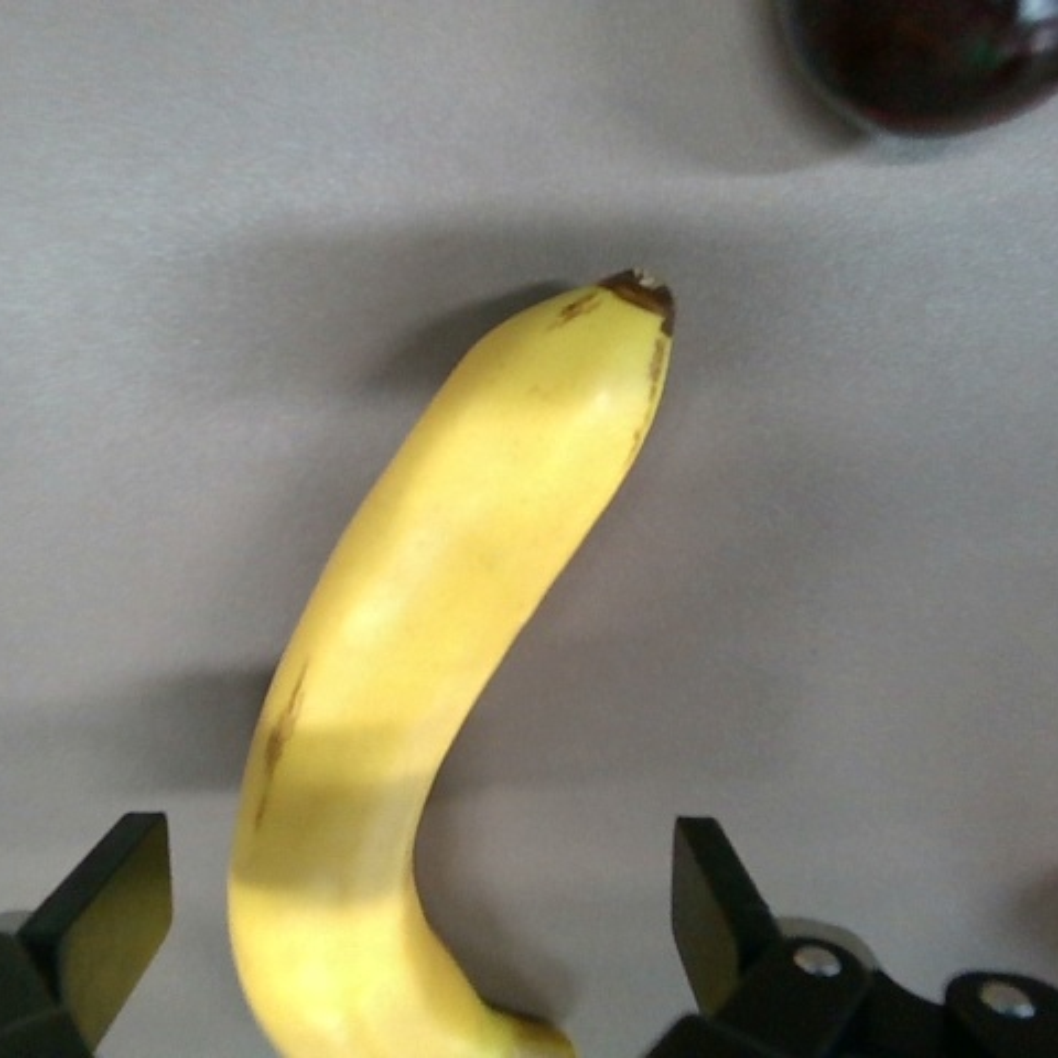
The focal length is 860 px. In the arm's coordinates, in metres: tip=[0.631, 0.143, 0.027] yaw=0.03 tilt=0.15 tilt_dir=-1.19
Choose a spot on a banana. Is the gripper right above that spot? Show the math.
Banana: at (424, 684)
Going straight down, the gripper lands at: (420, 860)
Offset right in the image ≈ 0.002 m
Offset up in the image ≈ 0.039 m
Image right, in the arm's axes = (cos(yaw), sin(yaw)) = (cos(0.03), sin(0.03)) = (1.000, 0.030)
Image up, in the arm's axes = (-sin(yaw), cos(yaw)) = (-0.030, 1.000)
Move = offset right × image right + offset up × image up = 0.002 × (1.000, 0.030) + 0.039 × (-0.030, 1.000) = (0.001, 0.039) m
Target = tip + move = (0.631, 0.143) + (0.001, 0.039) = (0.632, 0.182) m
Length of the move = √(0.001² + 0.039²) = 0.039 m
Lined up (within 0.02 m)? 0.039 ≥ 0.02, so no
